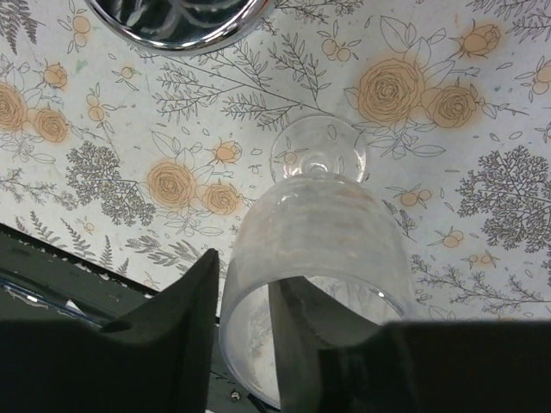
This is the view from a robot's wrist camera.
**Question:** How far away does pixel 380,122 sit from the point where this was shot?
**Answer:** 256 millimetres

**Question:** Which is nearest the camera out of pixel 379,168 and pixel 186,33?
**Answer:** pixel 186,33

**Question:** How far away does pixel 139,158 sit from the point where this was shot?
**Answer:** 285 millimetres

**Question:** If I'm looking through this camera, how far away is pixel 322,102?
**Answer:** 254 millimetres

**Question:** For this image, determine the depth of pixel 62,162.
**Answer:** 293 millimetres

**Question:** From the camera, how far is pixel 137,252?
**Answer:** 322 millimetres

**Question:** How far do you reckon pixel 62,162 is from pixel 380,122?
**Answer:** 250 millimetres

